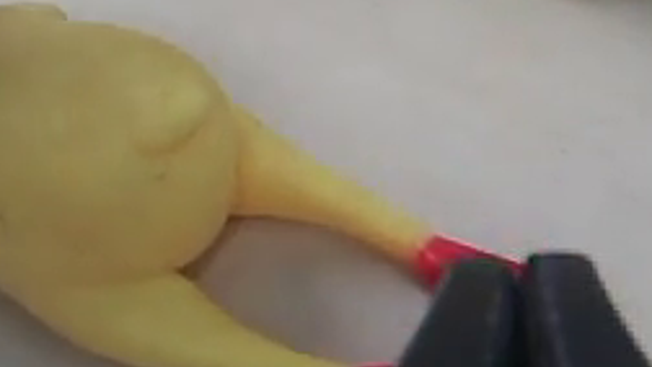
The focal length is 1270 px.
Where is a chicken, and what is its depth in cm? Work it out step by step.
Position in the image: (60, 153)
Edges: (21, 306), (172, 46)
Apparent size = √((172 - 21)² + (306 - 46)²) = 301 px
Physical size ≈ 8.8 cm
Depth = focal length · physical size / apparent size = 1270 · 8.8 / 301 = 37.1 cm
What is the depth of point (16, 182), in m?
0.379
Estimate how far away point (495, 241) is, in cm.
43.6
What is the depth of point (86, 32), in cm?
39.0
